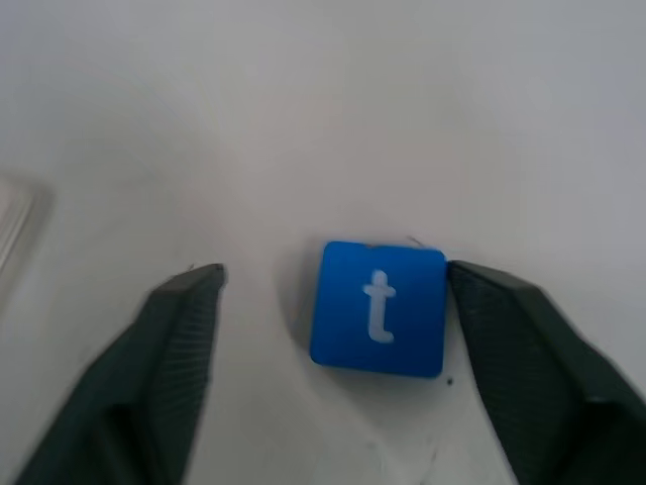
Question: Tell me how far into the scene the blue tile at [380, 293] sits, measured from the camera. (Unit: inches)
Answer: 4 inches.

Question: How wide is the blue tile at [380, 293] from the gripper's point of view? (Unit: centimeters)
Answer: I'd put it at 3 centimeters.

